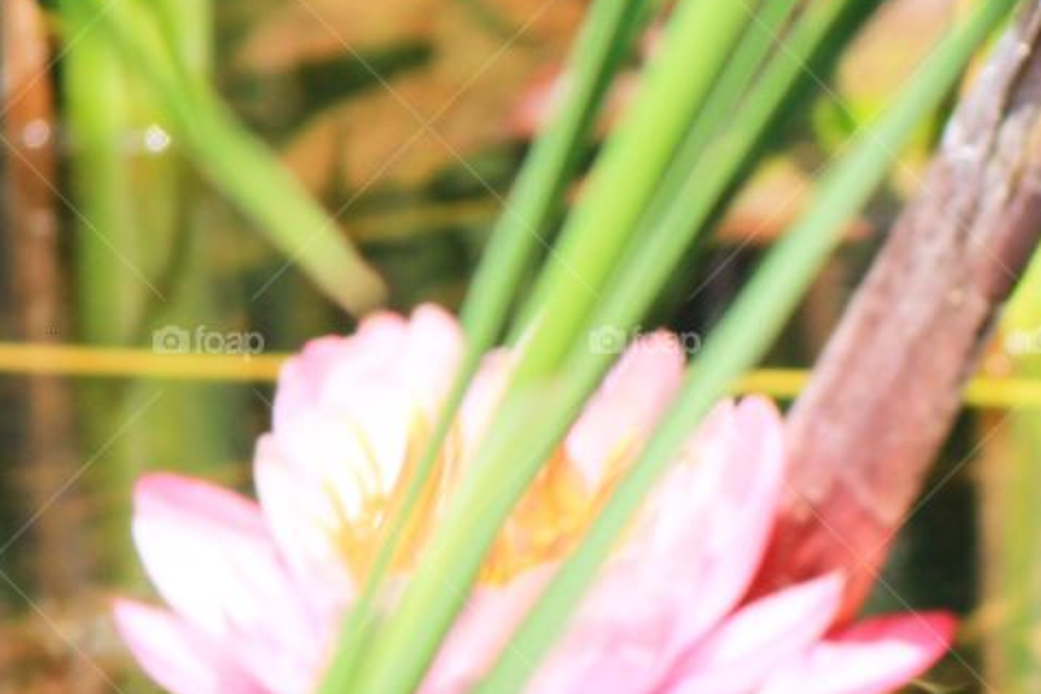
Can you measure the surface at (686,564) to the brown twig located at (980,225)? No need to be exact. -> 3 inches
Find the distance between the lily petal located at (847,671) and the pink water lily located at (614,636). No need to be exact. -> 2 inches
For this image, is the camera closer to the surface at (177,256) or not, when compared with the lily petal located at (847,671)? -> No
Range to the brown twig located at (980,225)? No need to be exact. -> 28 inches
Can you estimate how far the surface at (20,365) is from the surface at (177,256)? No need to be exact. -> 2 inches
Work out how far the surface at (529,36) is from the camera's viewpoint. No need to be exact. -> 37 inches
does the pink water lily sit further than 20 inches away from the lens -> Yes
